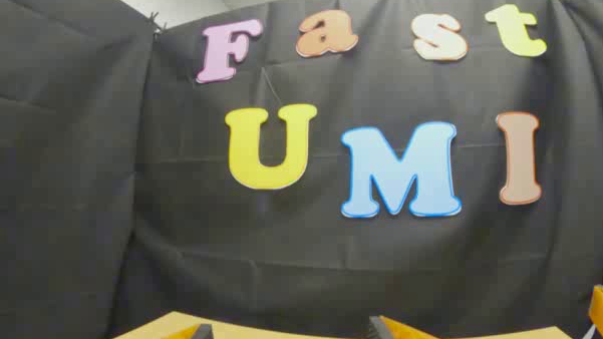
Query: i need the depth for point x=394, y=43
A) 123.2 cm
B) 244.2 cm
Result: A
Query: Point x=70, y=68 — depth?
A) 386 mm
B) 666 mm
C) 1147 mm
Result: C
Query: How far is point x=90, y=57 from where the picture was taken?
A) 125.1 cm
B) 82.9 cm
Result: A
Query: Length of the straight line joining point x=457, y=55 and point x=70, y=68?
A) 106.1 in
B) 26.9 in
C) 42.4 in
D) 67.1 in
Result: D
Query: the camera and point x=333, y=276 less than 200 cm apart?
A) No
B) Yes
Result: B
